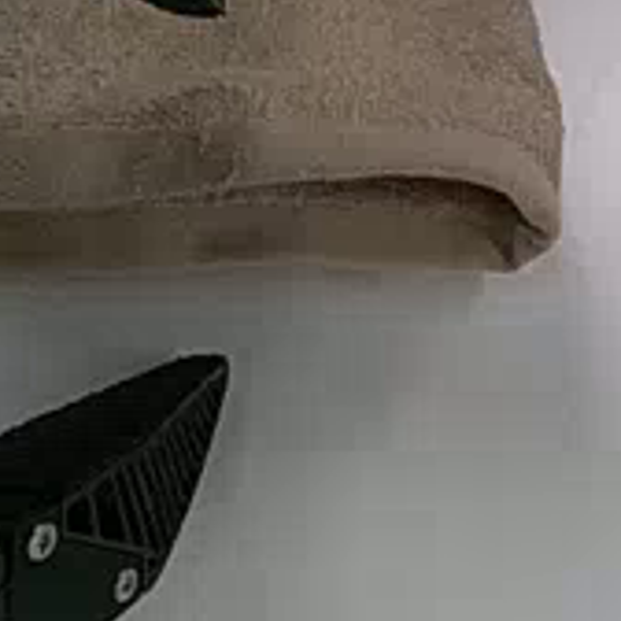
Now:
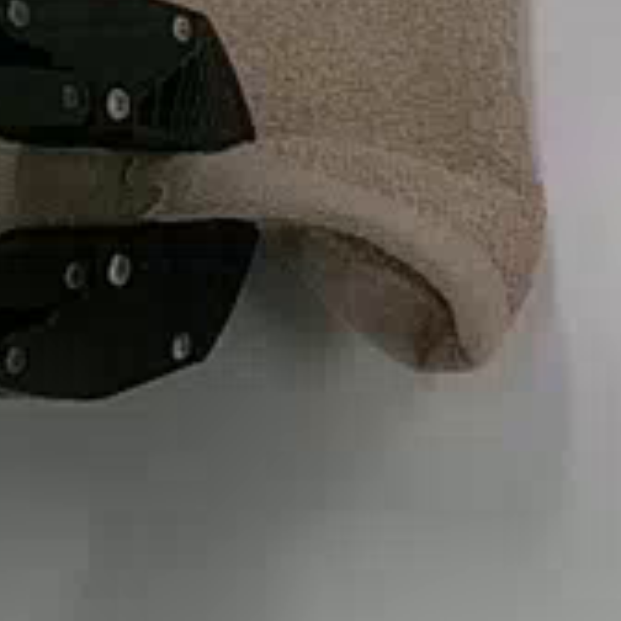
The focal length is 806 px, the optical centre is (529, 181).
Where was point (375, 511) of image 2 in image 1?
[436, 303]
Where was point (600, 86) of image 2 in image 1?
out of view
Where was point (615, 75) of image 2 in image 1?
out of view
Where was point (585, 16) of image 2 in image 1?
out of view
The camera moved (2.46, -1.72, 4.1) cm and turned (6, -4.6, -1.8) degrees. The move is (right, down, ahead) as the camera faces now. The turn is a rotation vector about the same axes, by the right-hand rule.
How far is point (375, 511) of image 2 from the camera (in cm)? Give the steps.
Match in image 1: (436, 303)
Lens distortion: small
Corrected for the turn = (436, 303) rotated by (-6, 4.6, 1.8) degrees = (495, 388)
Disparity in y = 388 - 511 = -123 px
Pixels from centre = 388 - 181 = 207 px
Depth = (focal length * move down - pixels from centre * move ahead) / disparity = (806 * (-1.72) - 207 * 4.1) / (-123) = (-1386.32 - 848.7) / (-123) = -2235.02 / (-123) = 18.2 cm
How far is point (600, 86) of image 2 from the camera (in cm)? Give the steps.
Match in image 1: out of view, so can't triangulate
Depth by eye: about 28.7 cm
